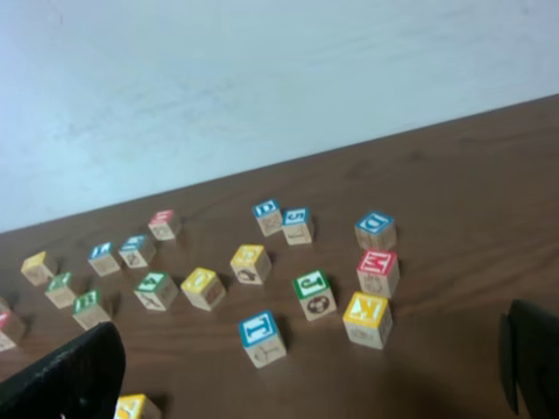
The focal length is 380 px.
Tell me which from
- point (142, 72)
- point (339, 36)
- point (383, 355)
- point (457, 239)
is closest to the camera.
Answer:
point (383, 355)

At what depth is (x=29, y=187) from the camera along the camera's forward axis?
697 millimetres

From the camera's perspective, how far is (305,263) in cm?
41.8

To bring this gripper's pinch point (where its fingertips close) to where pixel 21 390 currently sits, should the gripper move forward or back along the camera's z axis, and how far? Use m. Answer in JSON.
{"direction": "back", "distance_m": 0.027}

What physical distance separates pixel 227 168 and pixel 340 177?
20.8 centimetres

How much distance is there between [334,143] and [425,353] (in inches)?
15.44

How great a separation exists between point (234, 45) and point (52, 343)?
0.44 metres

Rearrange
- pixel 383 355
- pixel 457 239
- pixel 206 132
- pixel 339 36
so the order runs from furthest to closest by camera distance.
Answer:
pixel 206 132 > pixel 339 36 > pixel 457 239 > pixel 383 355

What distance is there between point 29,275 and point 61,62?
1.016ft

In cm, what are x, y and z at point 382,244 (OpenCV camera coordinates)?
(10.7, 3.7, 38.4)

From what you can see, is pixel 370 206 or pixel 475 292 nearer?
pixel 475 292

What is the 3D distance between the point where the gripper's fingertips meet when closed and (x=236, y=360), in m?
0.27

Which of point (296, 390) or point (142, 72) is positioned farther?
point (142, 72)

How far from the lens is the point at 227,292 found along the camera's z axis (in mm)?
421

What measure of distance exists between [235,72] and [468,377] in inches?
18.92

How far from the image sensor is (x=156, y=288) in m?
0.42

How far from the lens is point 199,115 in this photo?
60.0 centimetres

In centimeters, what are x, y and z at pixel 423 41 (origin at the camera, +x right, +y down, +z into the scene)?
(20.4, -23.8, 52.0)

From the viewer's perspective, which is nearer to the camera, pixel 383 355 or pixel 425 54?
pixel 383 355

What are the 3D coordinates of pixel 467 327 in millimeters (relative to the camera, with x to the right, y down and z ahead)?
(153, 96, 297)

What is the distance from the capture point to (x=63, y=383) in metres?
0.08

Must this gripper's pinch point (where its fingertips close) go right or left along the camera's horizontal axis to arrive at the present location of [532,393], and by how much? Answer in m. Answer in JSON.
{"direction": "right", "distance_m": 0.051}

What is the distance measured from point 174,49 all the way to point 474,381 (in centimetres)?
53.7

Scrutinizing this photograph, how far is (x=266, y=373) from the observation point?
324 millimetres

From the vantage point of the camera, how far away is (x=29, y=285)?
0.56 metres

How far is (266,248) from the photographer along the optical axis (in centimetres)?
46.3

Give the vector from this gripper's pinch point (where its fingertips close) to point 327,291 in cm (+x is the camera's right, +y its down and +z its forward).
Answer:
(3.9, 4.0, 24.5)
